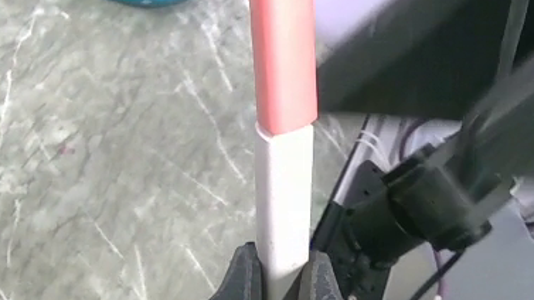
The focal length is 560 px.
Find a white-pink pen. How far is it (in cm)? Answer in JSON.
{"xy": [282, 24], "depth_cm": 10.2}
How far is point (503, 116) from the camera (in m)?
0.095
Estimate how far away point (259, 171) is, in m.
0.119
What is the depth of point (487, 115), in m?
0.098
